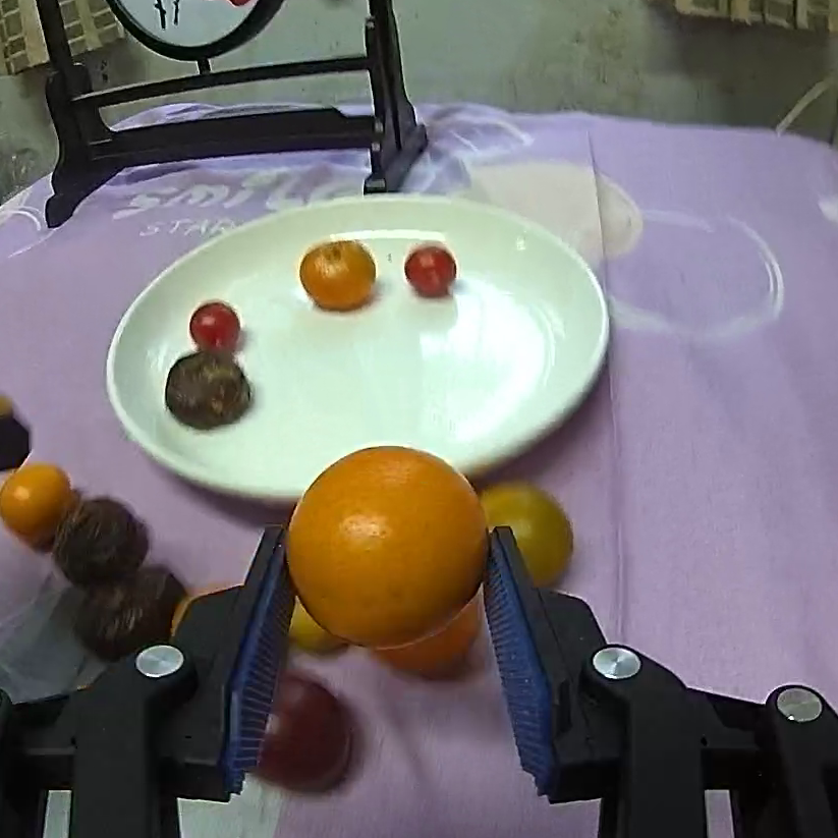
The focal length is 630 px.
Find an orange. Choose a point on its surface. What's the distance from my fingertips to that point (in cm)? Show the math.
Where the fingertips would meet: pixel (395, 558), depth ≈ 12.9 cm
Orange: pixel (388, 543), depth ≈ 10.0 cm
Ahead = object depth − fingertip depth = 10.0 − 12.9 = -2.9 cm
Right of the fingertips ≈ -0.1 cm
Down from the fingertips ≈ -1.1 cm
Total distance = √(ahead² + right² + down²) = √((-2.9)² + (-0.1)² + (-1.1)²) = 3.1 cm
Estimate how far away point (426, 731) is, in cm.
18.4
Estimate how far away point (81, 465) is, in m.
0.29
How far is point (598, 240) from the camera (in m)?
0.38
